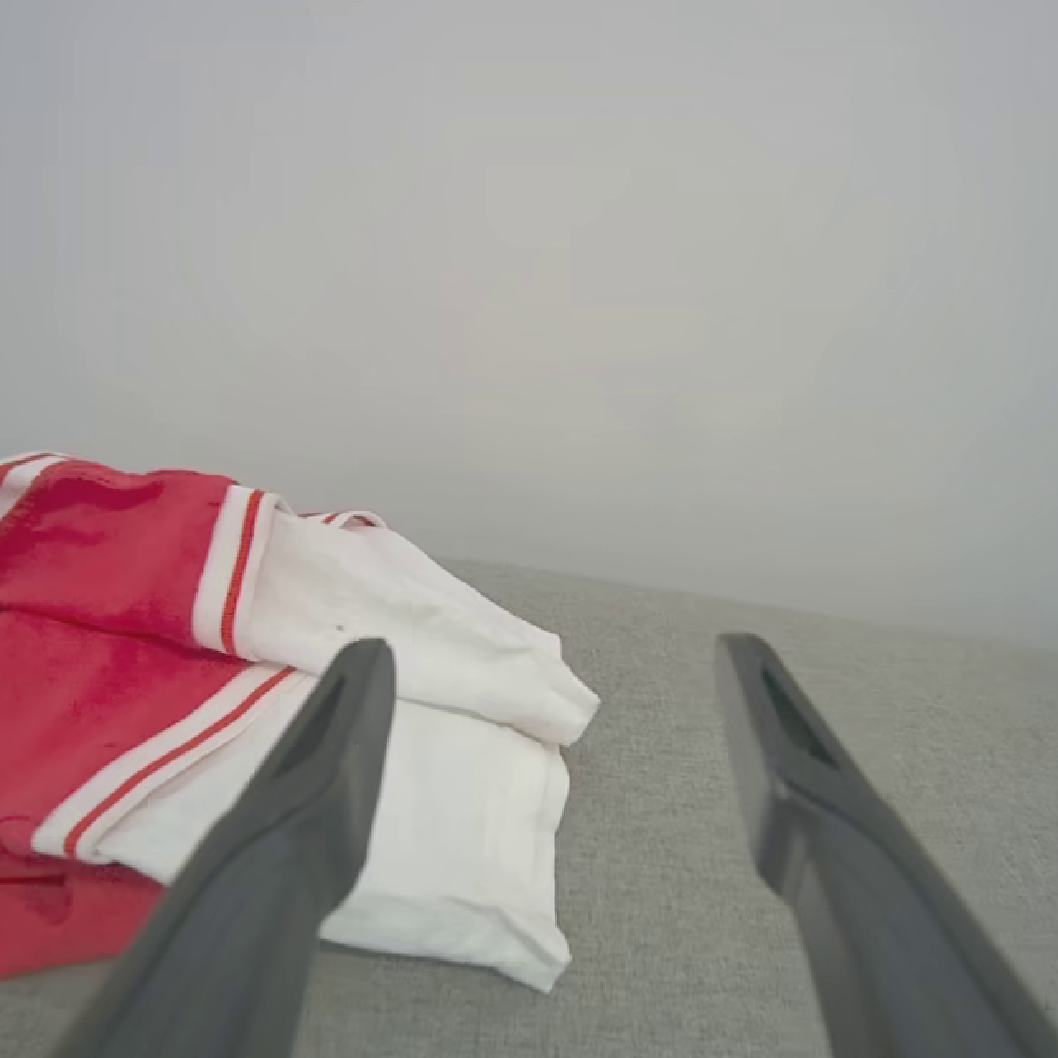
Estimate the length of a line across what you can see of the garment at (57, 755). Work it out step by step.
Physical size ≈ 15.3 cm
Opposite edges: (57, 964), (58, 453)
Size in pixels = √((58 − 57)² + (964 − 453)²) = 511 px
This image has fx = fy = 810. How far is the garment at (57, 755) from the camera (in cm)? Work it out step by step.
Depth = focal length × physical size ÷ size in pixels = 810 × 15.3 ÷ 511 = 24.3 cm
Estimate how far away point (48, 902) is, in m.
0.21
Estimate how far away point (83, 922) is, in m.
0.21
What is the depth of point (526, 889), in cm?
24.4
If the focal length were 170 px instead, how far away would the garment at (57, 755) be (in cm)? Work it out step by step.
Depth = focal length × physical size ÷ size in pixels = 170 × 15.3 ÷ 511 = 5.1 cm
